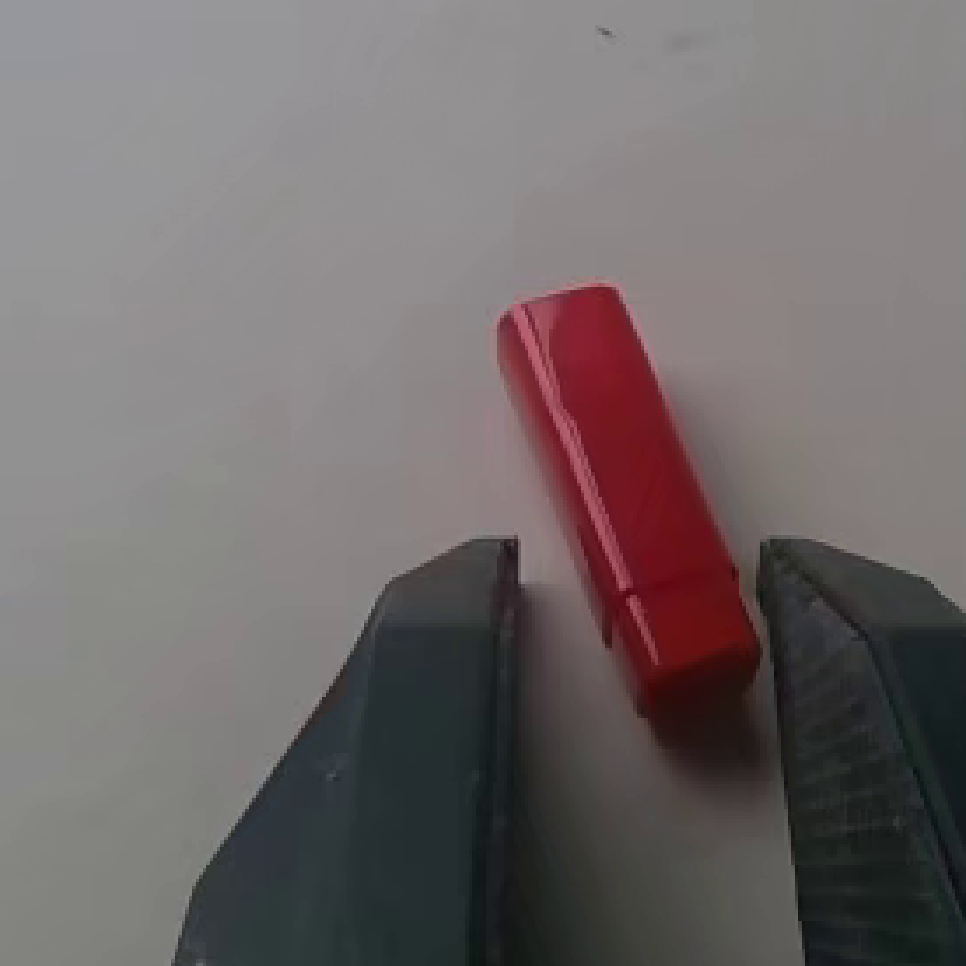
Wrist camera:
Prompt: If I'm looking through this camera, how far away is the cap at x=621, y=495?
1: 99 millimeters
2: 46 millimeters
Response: 1

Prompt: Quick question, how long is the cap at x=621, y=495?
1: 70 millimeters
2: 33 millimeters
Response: 2

